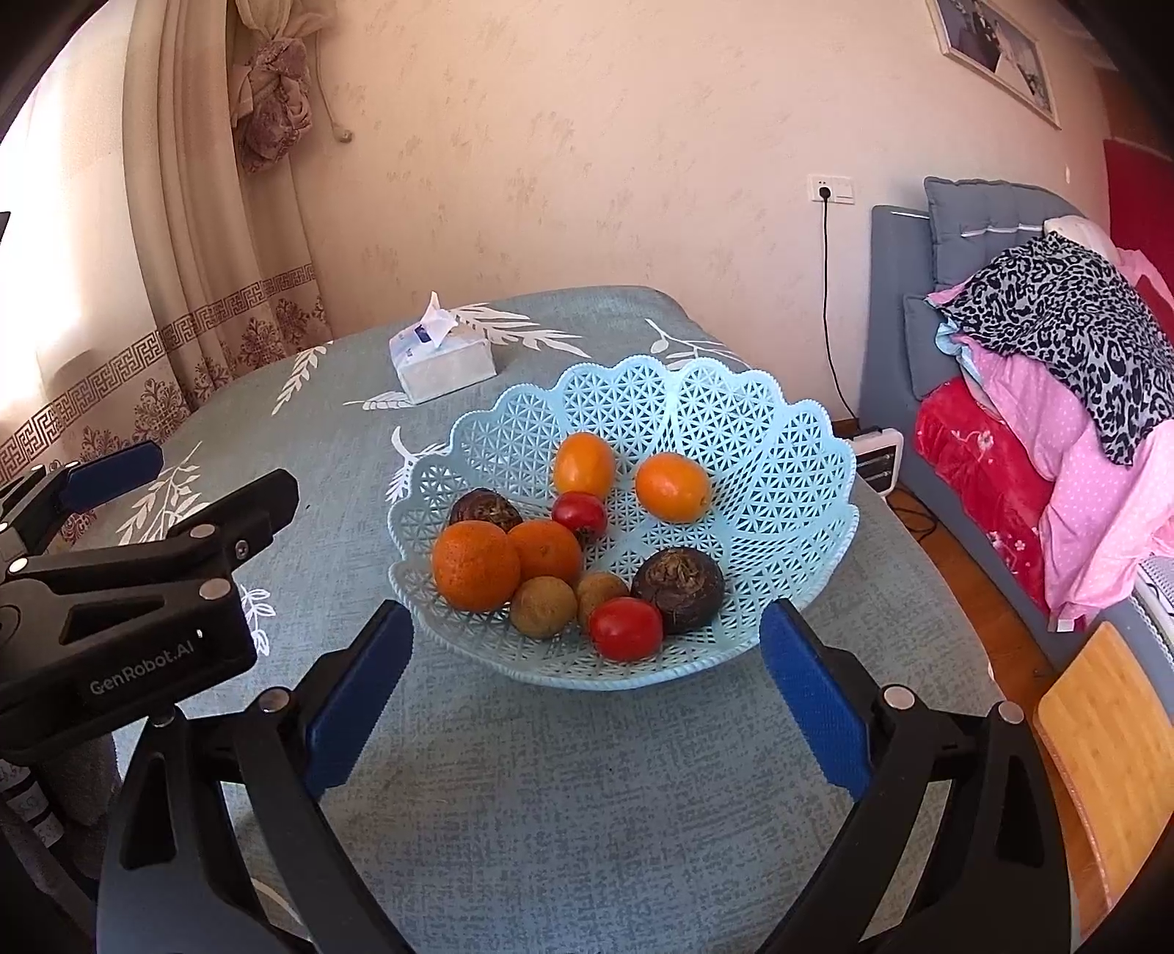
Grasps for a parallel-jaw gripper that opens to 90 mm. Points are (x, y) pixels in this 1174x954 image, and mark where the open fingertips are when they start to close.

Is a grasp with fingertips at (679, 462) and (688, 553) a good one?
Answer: Yes

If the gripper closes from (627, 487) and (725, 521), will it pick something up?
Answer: Yes

